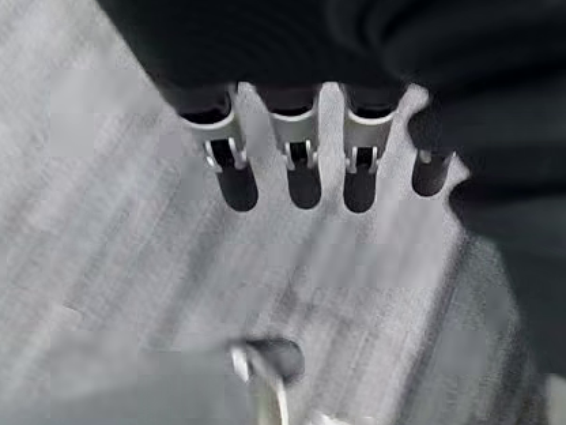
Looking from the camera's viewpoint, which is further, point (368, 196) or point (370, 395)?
point (370, 395)

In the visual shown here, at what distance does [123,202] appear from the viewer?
0.531 metres

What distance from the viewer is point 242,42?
0.262ft

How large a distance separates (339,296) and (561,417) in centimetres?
44.3

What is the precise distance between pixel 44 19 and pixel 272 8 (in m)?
0.615

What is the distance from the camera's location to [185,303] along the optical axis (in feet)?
1.649

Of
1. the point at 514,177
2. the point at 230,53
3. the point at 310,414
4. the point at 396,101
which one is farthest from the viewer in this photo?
the point at 310,414

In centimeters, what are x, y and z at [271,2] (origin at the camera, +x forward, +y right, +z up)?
(7.0, -0.2, 3.4)

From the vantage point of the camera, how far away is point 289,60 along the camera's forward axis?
8.3 cm

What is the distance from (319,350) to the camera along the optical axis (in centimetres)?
48.9

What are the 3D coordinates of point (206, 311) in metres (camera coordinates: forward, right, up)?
(0.500, -0.091, -0.119)

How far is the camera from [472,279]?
50.2 cm

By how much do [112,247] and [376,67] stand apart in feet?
1.623

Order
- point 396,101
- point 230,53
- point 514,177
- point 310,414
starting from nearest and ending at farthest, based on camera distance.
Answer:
point 514,177 → point 230,53 → point 396,101 → point 310,414

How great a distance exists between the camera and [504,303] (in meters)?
0.494

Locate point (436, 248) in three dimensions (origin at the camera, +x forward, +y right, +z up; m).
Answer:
(0.513, 0.198, -0.047)

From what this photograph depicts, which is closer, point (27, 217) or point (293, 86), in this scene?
point (293, 86)

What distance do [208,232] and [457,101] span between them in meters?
0.478

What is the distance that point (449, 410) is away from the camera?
0.470 metres

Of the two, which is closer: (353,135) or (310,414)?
(353,135)

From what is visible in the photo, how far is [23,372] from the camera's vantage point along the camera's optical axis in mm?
482

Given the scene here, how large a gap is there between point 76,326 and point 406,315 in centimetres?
39.1

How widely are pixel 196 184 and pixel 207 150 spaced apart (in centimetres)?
39.6
